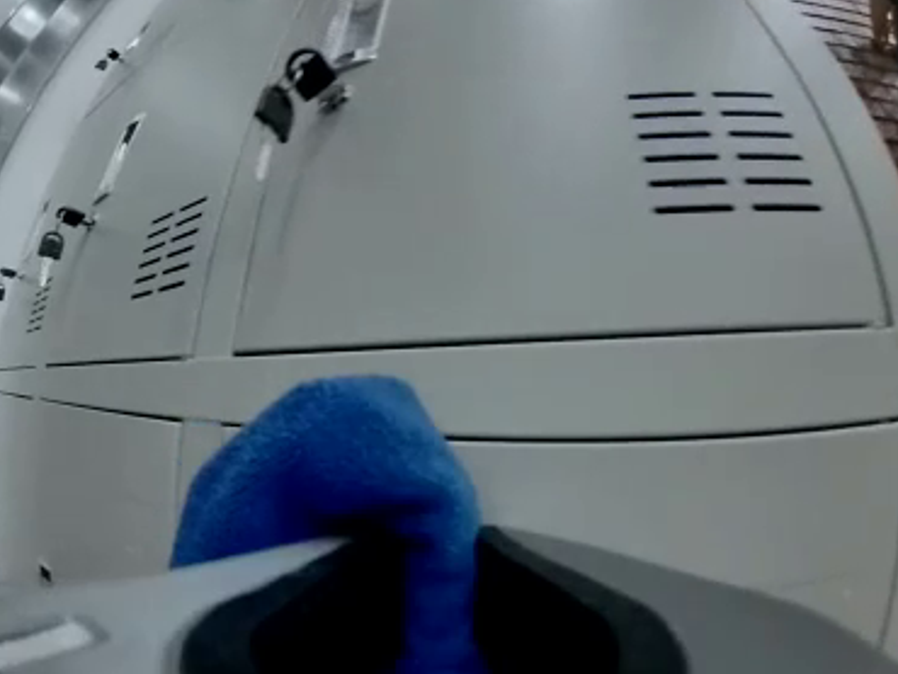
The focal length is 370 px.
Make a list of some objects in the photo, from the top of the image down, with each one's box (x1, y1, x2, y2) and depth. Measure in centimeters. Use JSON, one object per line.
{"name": "black padlock", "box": [284, 48, 337, 102], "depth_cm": 15.0}
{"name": "black padlock", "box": [255, 85, 294, 143], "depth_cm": 13.9}
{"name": "grey metal locker", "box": [175, 419, 238, 521], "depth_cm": 15.2}

